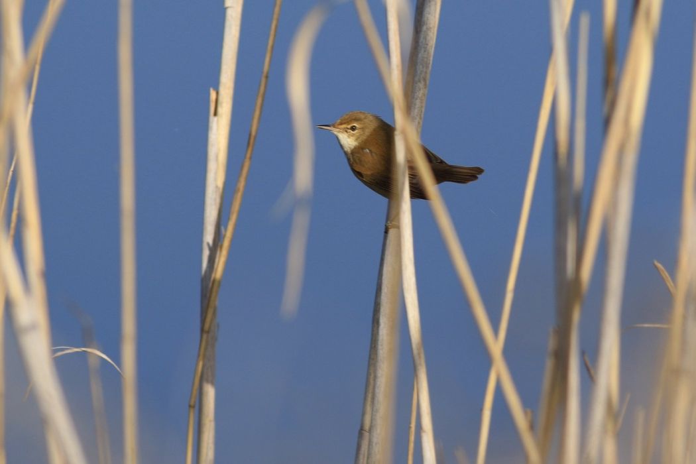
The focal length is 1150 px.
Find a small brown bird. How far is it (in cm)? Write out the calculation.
Position in the image: (379, 154)
Edges: (318, 125), (475, 179)
Apparent span = sqrt((475 - 318)^2 + (179 - 125)^2) = 166 px
Physical span: about 12.3 cm
Depth = focal length * physical span / apparent span = 1150 * 12.3 / 166 = 85.2 cm
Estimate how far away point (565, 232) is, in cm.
44.5
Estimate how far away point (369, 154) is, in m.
0.847
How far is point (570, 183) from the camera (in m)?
0.447
